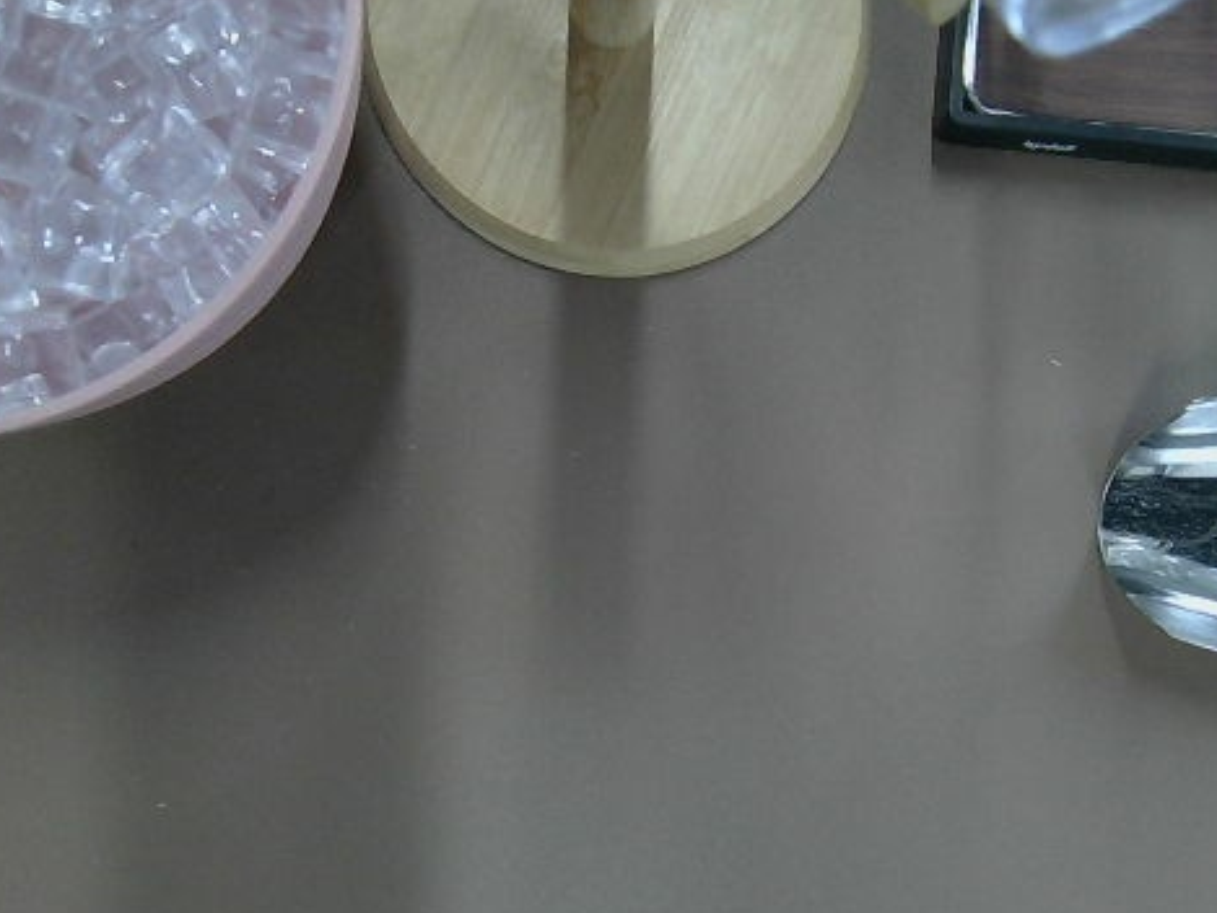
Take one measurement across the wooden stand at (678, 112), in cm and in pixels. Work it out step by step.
True span ≈ 13.7 cm
Endpoints: (380, 112), (849, 112)
Apparent span = 849 - 380 = 469 px
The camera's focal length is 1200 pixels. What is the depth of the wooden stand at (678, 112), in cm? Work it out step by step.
Distance = focal length × true span / apparent span = 1200 × 13.7 / 469 = 35.1 cm
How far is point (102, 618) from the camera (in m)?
0.35
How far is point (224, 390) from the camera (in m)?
0.35
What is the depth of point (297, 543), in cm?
35.6
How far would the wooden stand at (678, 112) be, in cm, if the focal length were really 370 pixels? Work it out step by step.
Distance = focal length × true span / apparent span = 370 × 13.7 / 469 = 10.8 cm
